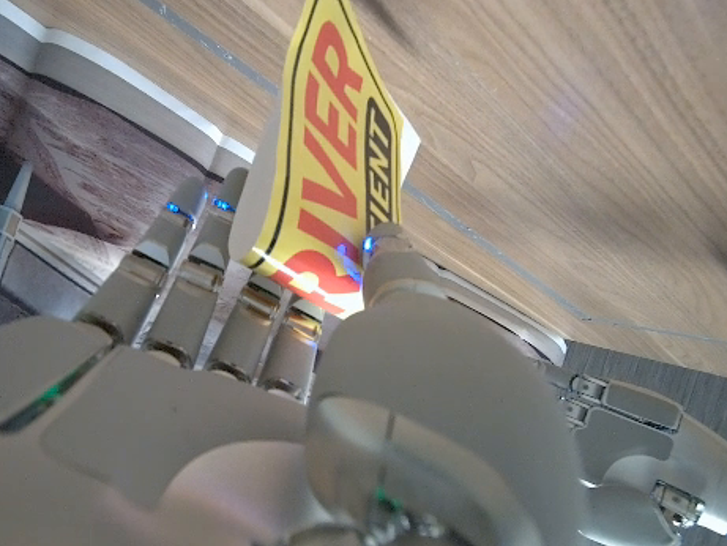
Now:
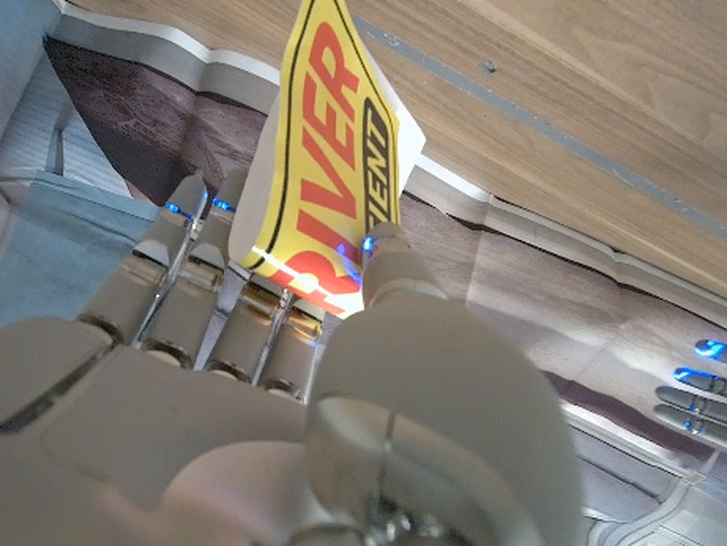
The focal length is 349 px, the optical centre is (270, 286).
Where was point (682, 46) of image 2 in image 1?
[442, 101]
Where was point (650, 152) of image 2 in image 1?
[442, 187]
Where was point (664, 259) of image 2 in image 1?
[471, 275]
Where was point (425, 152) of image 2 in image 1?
hidden
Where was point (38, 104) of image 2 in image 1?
out of view
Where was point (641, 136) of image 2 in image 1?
[433, 173]
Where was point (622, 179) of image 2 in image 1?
[430, 207]
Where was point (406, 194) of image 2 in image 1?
hidden
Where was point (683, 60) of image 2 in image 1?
[445, 113]
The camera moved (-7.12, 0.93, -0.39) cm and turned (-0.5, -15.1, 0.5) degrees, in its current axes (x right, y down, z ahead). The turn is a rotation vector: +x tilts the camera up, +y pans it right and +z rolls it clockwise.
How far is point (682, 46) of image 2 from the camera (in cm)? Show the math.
Same point in image 1: (442, 101)
Lens distortion: small, but non-square pixels can throw off triangulation
Depth ~ 22.4 cm
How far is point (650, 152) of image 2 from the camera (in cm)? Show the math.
Same point in image 1: (442, 187)
Lens distortion: small, but non-square pixels can throw off triangulation
Depth ~ 32.3 cm
